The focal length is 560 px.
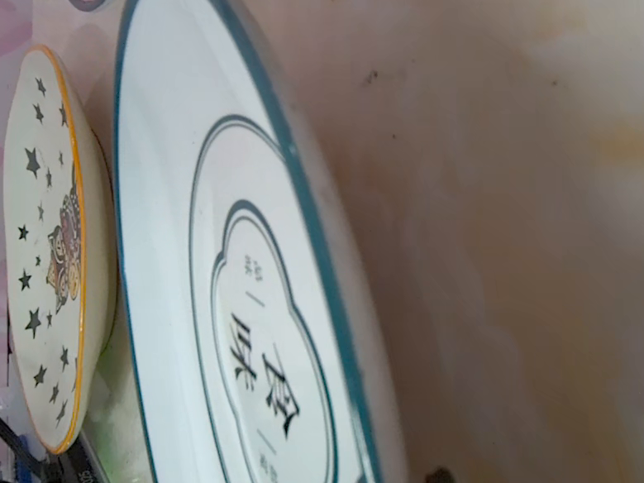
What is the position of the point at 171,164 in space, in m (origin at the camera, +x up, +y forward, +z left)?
(0.024, 0.192, 0.048)

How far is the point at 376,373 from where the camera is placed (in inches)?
2.69

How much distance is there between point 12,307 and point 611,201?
0.446 metres

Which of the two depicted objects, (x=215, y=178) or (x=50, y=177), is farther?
(x=50, y=177)

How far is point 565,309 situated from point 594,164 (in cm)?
2.5

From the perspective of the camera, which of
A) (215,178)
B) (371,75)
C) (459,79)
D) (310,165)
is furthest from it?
(215,178)

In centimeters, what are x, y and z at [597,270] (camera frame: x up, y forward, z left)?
(-0.5, 9.1, -4.8)

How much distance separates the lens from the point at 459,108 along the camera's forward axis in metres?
0.113

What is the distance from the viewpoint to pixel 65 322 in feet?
1.237

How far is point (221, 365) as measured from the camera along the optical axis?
0.645 ft

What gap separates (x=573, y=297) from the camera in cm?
9.6

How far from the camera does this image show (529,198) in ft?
0.330

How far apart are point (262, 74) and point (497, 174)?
5.2 centimetres

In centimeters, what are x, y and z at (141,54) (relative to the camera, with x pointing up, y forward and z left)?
(5.2, 16.7, 5.1)

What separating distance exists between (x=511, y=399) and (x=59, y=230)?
34.6 cm

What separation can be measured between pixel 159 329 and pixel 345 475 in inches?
5.13

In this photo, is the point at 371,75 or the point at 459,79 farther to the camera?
the point at 371,75

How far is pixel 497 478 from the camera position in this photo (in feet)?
0.375

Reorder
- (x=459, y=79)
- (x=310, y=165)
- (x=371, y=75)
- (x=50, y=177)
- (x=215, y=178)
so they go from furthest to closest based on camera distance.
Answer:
(x=50, y=177), (x=215, y=178), (x=371, y=75), (x=459, y=79), (x=310, y=165)

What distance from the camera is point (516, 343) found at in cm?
10.7

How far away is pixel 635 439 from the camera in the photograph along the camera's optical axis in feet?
0.291

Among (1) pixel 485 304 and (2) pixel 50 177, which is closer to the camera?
(1) pixel 485 304

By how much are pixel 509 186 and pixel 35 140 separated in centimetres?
38.3
